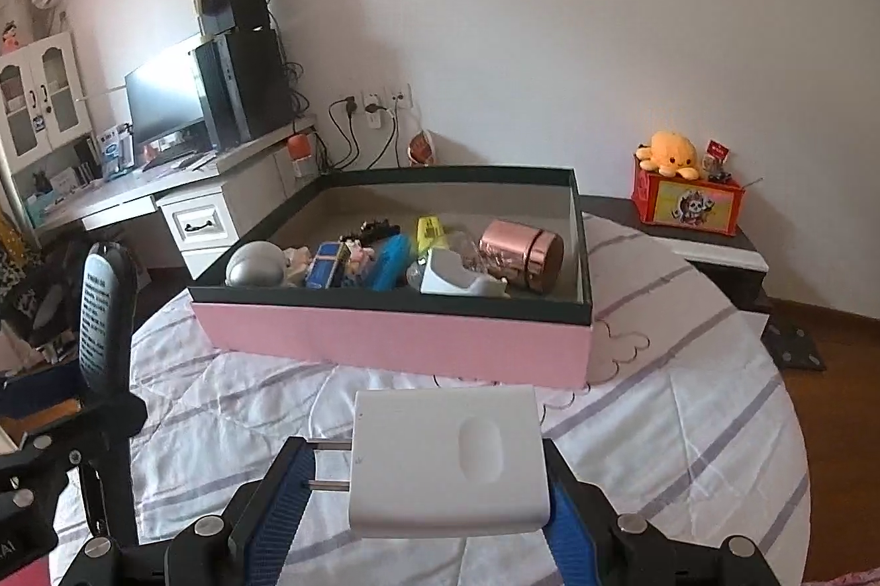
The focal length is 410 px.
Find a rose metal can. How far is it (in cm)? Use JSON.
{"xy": [520, 254], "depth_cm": 26.9}
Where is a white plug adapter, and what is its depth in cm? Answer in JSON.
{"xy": [447, 462], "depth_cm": 9.4}
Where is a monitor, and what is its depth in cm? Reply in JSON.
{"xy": [167, 102], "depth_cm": 116.6}
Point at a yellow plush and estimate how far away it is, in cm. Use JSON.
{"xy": [670, 153], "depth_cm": 86.7}
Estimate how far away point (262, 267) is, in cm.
27.1
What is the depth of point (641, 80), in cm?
89.8
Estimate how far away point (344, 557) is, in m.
0.165
